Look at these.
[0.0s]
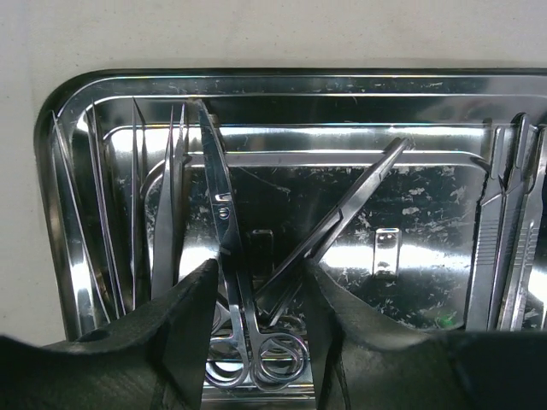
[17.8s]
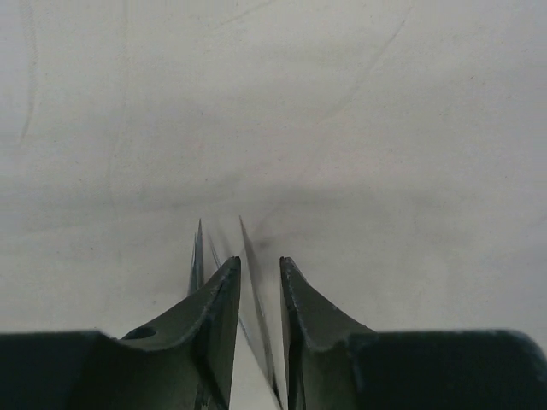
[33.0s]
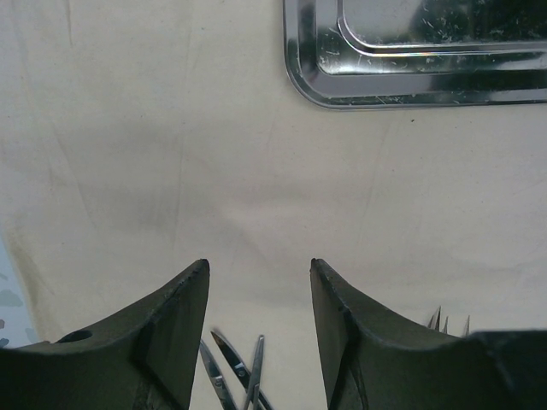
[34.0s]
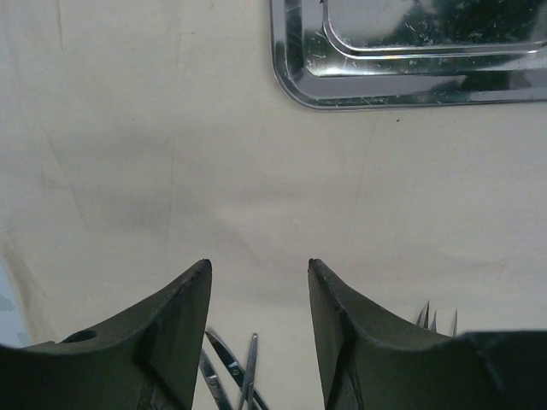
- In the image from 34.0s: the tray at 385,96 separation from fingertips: 6 in
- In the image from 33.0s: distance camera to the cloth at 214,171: 9 in
